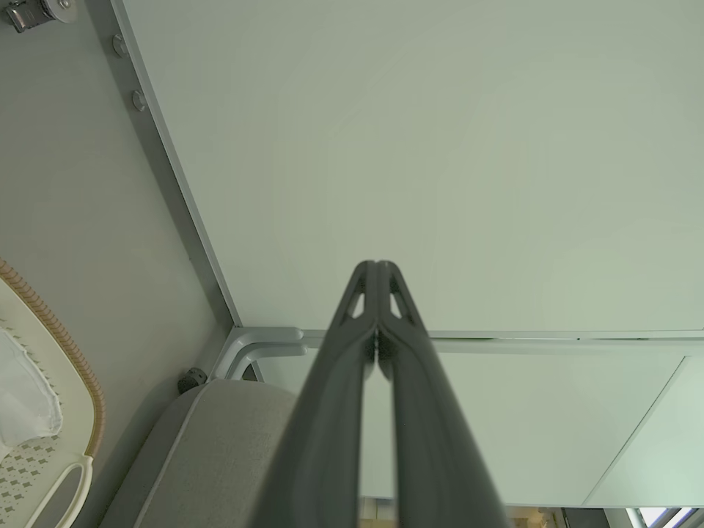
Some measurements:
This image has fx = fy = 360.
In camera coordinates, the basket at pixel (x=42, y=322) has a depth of 36.8 cm.
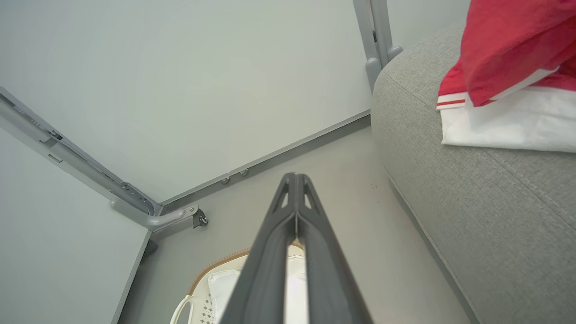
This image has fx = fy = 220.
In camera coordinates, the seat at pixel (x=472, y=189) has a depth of 21.4 cm.
